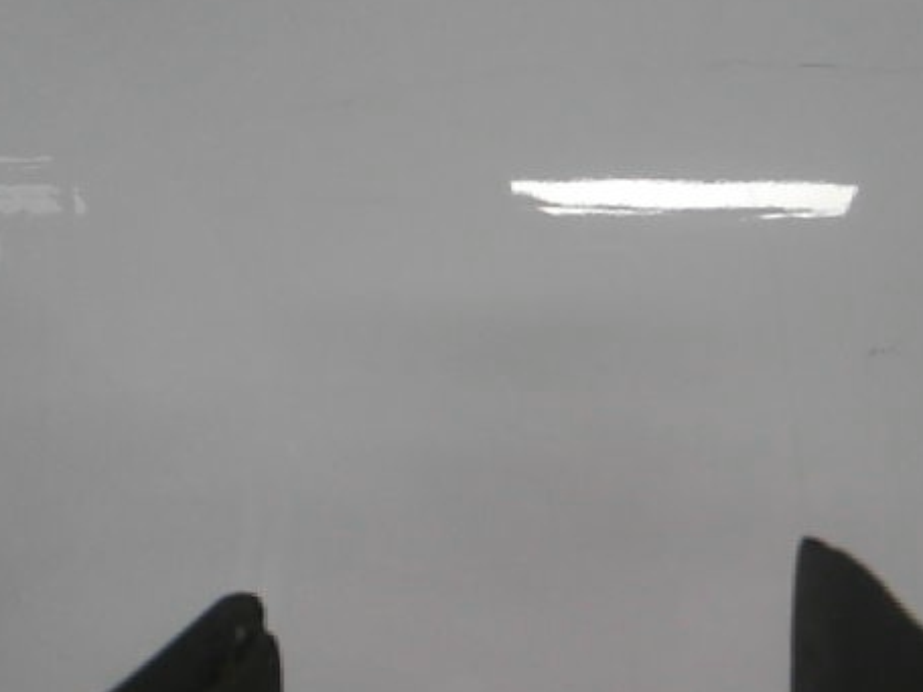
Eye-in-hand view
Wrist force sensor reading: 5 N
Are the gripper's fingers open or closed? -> Open, spread apart
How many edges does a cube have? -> A cube has twelve edges.
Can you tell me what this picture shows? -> It shows a plain, shiny grey-white surface with bright light reflections and a few faint marks, and two dark gripper tips at the bottom edge.
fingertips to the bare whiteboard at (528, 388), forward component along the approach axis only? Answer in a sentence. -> That'd be 24.7 cm.
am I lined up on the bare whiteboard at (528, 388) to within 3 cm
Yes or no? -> no
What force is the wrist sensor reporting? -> The wrist sensor is reporting a force of 5 N.
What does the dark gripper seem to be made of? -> The dark gripper looks like it is made of black plastic or rubber.
